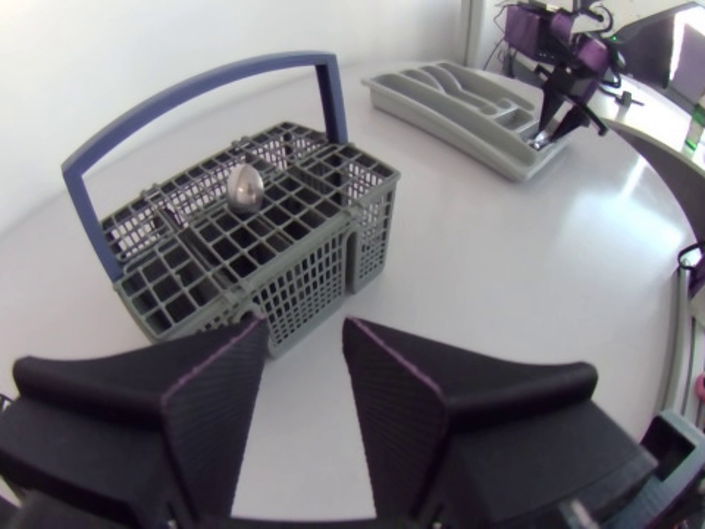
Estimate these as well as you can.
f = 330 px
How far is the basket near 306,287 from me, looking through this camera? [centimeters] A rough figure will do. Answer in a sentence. The estimated depth of the basket near 306,287 from the camera is 24 cm.
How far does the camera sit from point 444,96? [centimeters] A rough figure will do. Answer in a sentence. The range from the camera to point 444,96 is 53 cm.
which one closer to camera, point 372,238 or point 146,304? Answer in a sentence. Between point 372,238 and point 146,304, the one that comes first in depth is point 146,304.
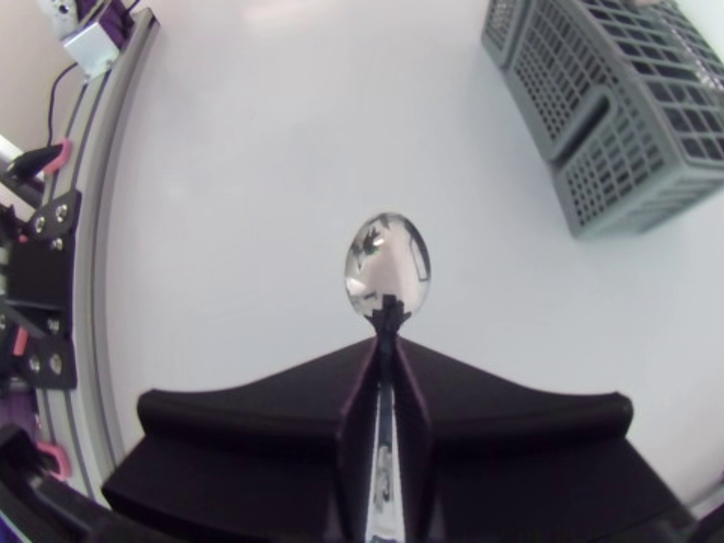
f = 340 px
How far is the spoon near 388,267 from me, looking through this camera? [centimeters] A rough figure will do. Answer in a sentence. The estimated depth of the spoon near 388,267 from the camera is 11 cm.
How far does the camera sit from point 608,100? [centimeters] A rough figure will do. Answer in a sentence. The range from the camera to point 608,100 is 13 cm.
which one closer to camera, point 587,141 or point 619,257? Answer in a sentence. Between point 587,141 and point 619,257, the one that comes first in depth is point 587,141.
